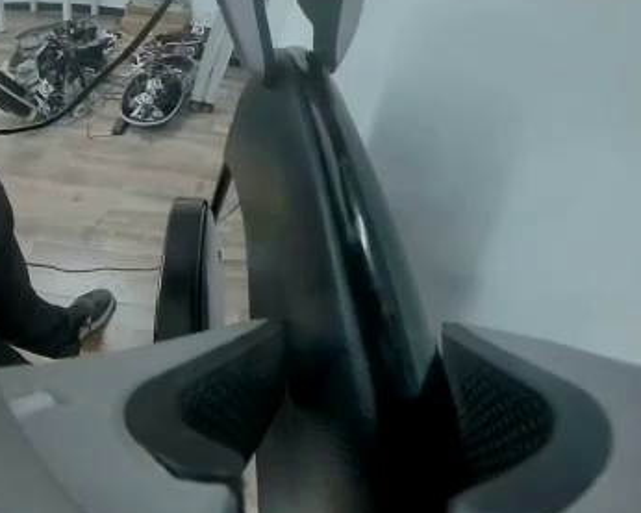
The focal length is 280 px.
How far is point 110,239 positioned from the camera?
0.982 meters

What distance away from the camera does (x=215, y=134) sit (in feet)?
4.531

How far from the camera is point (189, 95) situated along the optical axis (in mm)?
1372

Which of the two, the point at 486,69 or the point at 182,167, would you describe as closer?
the point at 486,69

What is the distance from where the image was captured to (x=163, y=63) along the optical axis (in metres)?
1.419

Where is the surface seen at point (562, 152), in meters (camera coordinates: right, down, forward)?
(0.124, -0.047, 0.105)

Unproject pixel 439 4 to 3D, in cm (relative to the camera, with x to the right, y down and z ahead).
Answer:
(10.1, -21.7, 16.5)

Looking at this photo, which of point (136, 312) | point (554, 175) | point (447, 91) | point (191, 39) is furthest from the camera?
point (191, 39)

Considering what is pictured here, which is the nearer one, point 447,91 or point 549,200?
point 549,200

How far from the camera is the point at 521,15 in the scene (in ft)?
0.338

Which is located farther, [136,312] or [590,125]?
[136,312]

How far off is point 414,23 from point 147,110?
1.526m

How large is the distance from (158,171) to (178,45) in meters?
1.280

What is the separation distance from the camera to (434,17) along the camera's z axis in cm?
17.4

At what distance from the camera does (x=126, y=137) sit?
122.2 cm

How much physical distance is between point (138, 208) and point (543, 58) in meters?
1.318

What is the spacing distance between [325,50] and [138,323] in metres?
0.953

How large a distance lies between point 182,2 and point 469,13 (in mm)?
2733

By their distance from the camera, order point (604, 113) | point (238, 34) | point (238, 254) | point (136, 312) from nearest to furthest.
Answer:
point (604, 113), point (238, 34), point (136, 312), point (238, 254)

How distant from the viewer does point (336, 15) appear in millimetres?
148

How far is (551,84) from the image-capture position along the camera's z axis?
0.329ft

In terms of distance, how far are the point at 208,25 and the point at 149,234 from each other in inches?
75.75

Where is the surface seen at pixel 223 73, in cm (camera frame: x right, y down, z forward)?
(-56.8, -96.1, 128.7)
